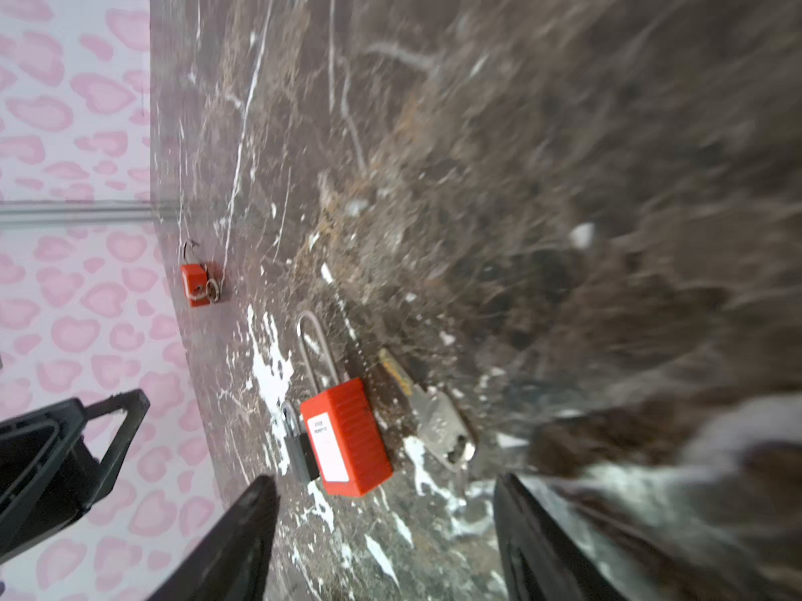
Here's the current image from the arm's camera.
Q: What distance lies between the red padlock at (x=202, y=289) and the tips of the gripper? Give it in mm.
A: I estimate 364mm.
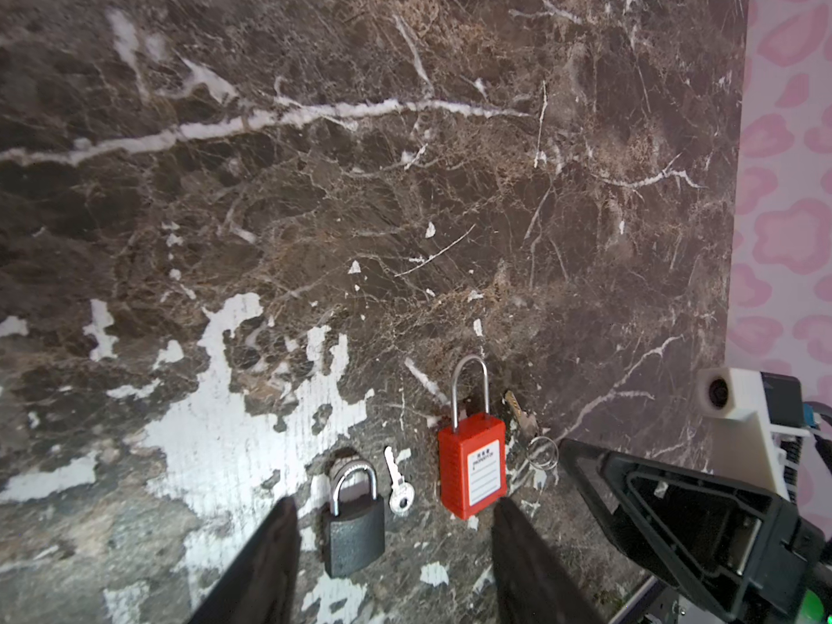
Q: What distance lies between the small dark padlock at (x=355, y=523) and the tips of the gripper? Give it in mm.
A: I estimate 114mm.
